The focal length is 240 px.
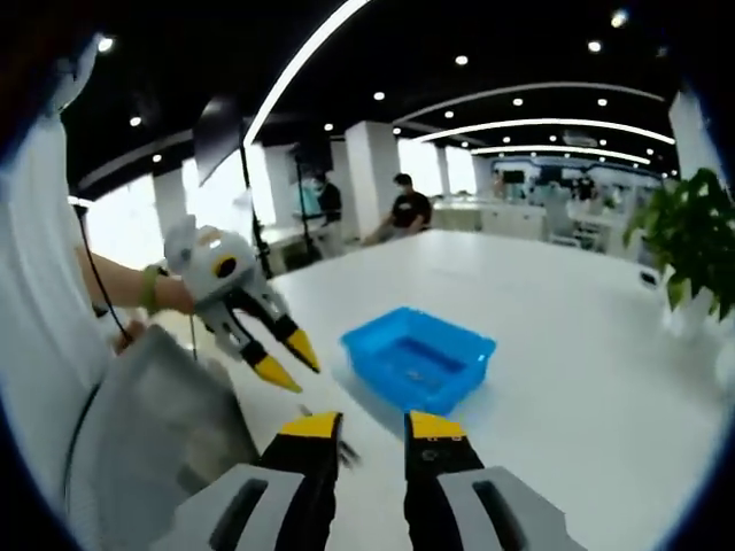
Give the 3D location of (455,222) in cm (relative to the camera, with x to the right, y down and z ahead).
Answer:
(127.1, -110.3, 336.9)

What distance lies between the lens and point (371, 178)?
3886 millimetres

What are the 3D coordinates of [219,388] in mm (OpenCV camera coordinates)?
(-226, 139, 295)

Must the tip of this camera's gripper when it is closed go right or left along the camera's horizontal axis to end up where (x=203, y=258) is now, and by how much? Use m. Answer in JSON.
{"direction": "left", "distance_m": 0.144}

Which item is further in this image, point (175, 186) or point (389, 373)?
point (175, 186)

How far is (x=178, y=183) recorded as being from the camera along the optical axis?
2867mm

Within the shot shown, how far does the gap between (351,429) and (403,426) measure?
0.06 metres

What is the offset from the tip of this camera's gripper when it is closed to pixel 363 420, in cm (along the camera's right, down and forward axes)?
(-1.2, 8.0, 12.5)

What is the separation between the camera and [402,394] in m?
0.24

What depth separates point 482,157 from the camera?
511.4cm

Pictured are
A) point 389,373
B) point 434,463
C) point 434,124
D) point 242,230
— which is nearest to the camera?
point 434,463

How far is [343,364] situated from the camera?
354mm

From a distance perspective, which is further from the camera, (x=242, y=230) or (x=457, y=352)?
(x=242, y=230)

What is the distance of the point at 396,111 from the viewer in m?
3.44

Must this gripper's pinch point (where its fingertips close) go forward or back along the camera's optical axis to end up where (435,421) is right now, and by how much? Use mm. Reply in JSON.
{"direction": "back", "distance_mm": 35}

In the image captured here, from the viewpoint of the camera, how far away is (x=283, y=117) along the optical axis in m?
2.98

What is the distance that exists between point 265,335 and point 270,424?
24.4 cm

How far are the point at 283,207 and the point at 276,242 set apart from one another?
92.81 inches

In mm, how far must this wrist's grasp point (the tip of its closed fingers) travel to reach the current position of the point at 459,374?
132

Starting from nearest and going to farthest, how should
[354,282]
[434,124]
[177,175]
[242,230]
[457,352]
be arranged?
[457,352]
[354,282]
[242,230]
[177,175]
[434,124]

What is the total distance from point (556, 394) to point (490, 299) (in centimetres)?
28.4

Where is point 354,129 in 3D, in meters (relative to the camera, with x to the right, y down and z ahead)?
(-0.296, -3.061, 3.701)

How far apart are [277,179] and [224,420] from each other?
179.33 inches

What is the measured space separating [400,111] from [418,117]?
1.930 feet

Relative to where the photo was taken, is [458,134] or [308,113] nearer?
[308,113]

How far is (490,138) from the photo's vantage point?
181.11 inches

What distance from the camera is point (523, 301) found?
44.0 cm
